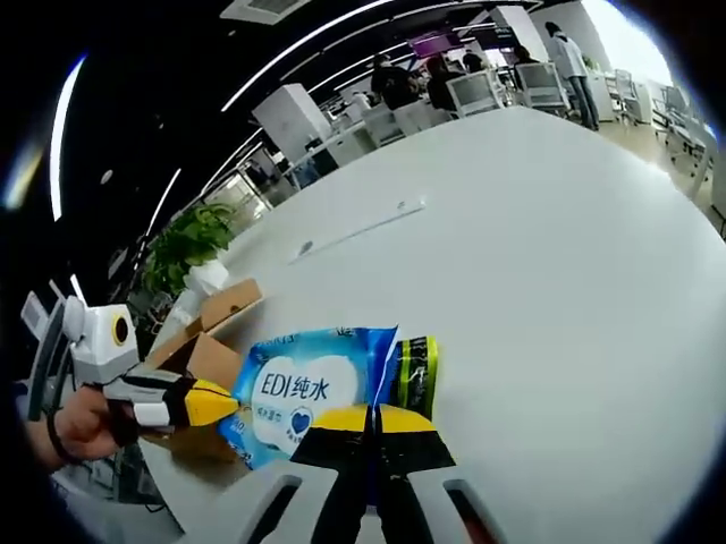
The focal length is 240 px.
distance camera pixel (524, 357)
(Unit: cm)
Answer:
14.2 centimetres
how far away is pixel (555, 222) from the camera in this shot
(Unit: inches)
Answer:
7.8 inches
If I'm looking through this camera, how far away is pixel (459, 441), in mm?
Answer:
129 millimetres
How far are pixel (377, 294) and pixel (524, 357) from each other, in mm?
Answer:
170 millimetres
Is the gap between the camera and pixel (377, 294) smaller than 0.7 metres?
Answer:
yep
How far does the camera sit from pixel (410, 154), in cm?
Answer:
57.9 centimetres
